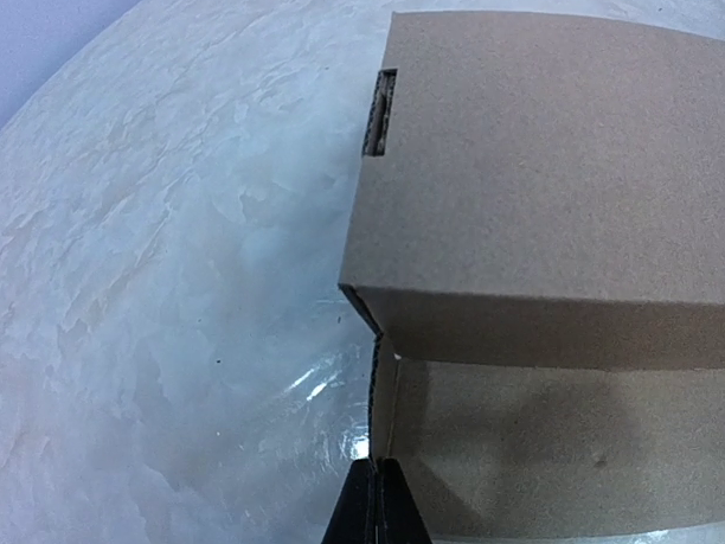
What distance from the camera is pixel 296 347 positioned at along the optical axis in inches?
5.17

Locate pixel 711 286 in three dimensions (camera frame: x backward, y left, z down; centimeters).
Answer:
(-6.0, -6.6, 0.3)

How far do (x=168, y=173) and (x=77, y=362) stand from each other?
0.097m

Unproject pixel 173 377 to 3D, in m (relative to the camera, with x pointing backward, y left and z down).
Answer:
(-0.136, 0.067, 0.038)

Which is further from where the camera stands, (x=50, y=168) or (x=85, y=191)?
(x=50, y=168)

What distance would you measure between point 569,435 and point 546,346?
3.1 centimetres

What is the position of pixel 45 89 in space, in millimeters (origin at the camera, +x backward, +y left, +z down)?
(-297, 308, -175)

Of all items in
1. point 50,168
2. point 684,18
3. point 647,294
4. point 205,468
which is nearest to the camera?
point 647,294

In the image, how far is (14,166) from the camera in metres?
0.245

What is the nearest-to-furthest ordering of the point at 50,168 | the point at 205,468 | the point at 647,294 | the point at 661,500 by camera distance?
the point at 647,294 → the point at 661,500 → the point at 205,468 → the point at 50,168

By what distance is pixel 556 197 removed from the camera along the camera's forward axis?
0.242ft

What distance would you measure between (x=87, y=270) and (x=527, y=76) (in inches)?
7.67

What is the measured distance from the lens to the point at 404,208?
8.1 cm

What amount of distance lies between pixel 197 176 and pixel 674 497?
0.712 feet

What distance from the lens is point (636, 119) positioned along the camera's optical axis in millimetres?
73

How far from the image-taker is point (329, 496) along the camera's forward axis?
0.358 feet

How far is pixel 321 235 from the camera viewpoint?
0.147 meters

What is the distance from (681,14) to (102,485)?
1.222 ft

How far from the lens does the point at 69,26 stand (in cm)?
29.9

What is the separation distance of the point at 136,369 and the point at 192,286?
0.039m

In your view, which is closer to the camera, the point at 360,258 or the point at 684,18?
the point at 360,258

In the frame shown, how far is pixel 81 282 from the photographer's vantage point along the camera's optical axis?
168 millimetres

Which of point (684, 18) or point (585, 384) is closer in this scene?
point (585, 384)
